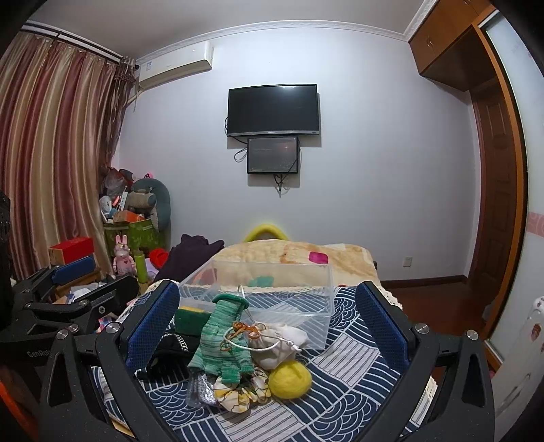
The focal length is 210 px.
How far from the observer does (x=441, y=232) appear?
4.737 ft

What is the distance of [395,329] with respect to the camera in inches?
2.74

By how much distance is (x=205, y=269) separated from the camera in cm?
41.6

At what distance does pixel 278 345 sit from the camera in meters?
0.197

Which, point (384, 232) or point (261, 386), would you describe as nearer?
point (261, 386)

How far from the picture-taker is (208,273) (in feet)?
1.392

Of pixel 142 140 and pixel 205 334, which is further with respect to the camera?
pixel 142 140

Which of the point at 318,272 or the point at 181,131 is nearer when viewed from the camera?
the point at 318,272

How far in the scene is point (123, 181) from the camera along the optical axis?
165.5 cm

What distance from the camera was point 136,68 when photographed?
5.122 feet

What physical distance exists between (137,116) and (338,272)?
7.639 feet

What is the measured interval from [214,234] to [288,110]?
1.201 meters

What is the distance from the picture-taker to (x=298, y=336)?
0.687 feet

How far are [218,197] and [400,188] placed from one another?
1.526m

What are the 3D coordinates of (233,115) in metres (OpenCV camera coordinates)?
(-0.265, -0.888, 1.516)

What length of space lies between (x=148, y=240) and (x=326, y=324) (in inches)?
66.90

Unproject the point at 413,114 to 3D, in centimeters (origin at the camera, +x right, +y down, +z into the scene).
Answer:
(128.6, -97.6, 130.5)

